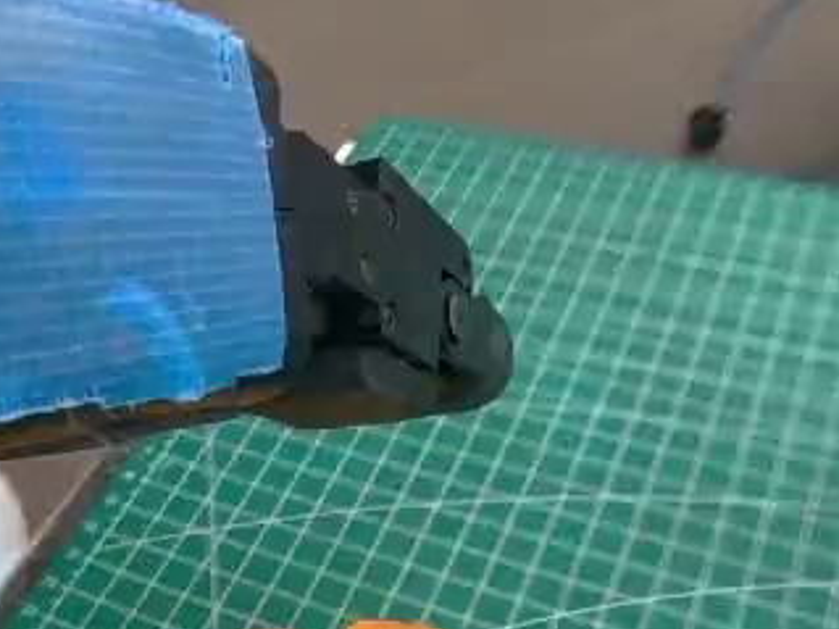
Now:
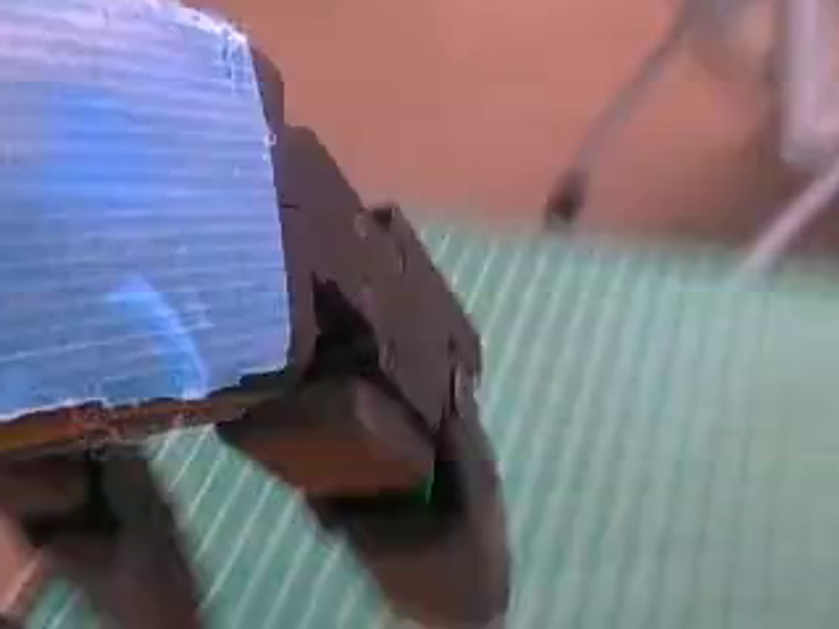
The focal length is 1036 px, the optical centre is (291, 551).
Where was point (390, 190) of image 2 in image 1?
[518, 103]
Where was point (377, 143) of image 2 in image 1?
[507, 51]
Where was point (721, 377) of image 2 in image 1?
out of view
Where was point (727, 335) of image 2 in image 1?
out of view
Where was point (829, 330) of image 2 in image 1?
out of view
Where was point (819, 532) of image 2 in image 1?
out of view
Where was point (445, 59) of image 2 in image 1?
out of view
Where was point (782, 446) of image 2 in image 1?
out of view
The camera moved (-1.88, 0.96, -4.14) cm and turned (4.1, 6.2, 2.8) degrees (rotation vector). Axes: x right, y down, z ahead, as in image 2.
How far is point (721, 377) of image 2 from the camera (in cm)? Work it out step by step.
Match in image 1: out of view, so can't triangulate
Depth: about 34.9 cm
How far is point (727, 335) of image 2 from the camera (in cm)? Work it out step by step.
Match in image 1: out of view, so can't triangulate
Depth: about 36.3 cm
